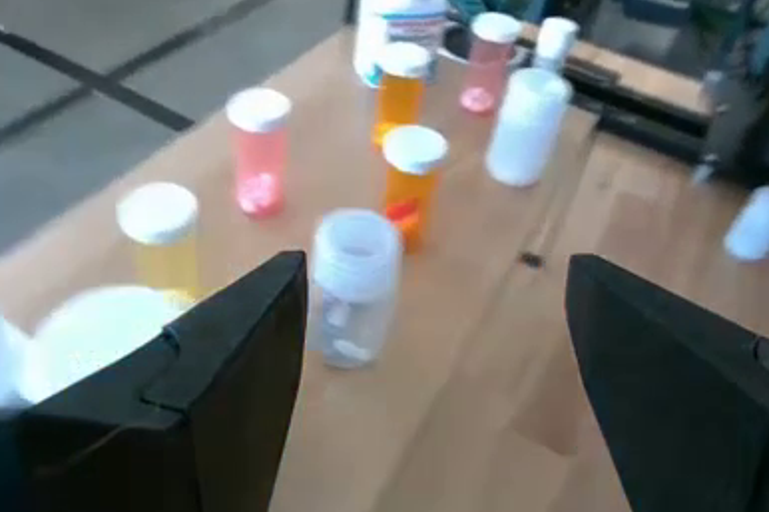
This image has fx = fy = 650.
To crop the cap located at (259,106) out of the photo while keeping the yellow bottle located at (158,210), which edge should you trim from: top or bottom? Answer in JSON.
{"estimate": "top"}
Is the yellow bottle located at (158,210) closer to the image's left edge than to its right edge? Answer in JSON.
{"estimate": "yes"}
